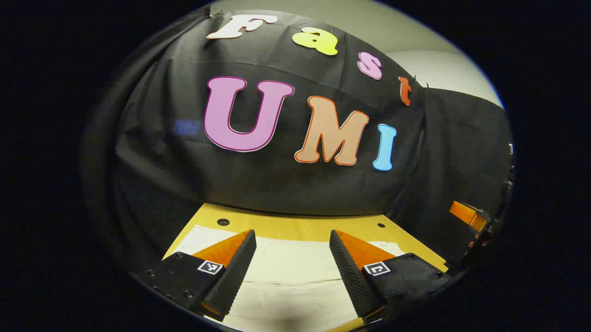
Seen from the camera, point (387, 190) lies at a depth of 762 mm.
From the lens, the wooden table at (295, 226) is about 622 mm away.
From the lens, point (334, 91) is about 529 mm away.
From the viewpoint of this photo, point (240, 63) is 403 mm away.
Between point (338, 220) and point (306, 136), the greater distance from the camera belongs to point (338, 220).
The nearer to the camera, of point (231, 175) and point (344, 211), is point (231, 175).
